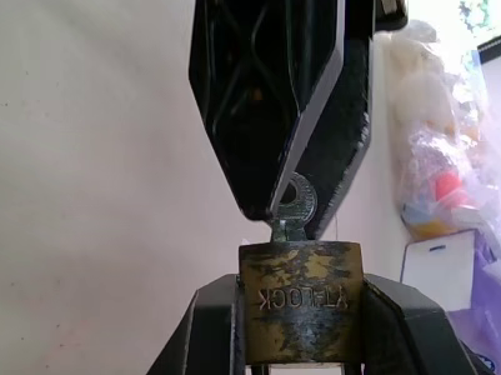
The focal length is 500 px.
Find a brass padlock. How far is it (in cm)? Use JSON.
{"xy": [301, 285], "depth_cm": 9.3}
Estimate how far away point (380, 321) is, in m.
0.082
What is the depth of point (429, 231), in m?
0.406
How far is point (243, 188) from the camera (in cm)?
9.8
